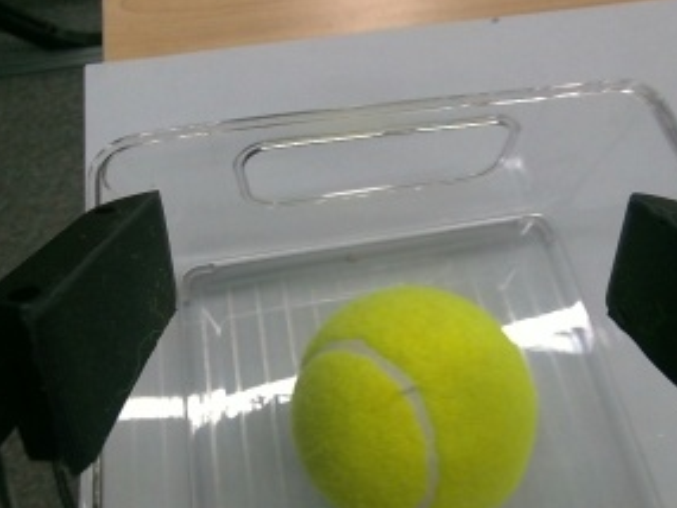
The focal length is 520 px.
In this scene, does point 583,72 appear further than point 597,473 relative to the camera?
Yes

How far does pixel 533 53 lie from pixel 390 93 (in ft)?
0.25

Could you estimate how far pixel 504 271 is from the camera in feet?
0.66

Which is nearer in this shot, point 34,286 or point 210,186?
point 34,286

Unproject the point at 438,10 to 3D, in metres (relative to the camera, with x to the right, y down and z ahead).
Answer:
(0.058, -0.141, 0.298)

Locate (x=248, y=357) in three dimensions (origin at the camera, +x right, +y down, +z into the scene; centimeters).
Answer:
(-3.2, 3.7, 18.5)

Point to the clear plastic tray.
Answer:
[378, 157]

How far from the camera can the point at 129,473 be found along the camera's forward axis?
167 mm

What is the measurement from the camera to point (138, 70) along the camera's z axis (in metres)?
0.25

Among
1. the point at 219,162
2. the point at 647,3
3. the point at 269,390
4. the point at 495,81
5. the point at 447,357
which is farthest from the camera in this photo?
the point at 647,3

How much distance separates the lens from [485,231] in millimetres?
208

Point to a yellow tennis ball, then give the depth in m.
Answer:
(414, 411), 0.112 m

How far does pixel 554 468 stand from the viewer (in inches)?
6.62

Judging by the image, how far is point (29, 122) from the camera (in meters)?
1.07

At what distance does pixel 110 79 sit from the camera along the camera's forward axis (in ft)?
0.81

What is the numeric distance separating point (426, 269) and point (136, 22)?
0.22 m

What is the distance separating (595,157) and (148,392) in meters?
0.18

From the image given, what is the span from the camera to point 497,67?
0.25 metres

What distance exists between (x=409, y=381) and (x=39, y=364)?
73mm
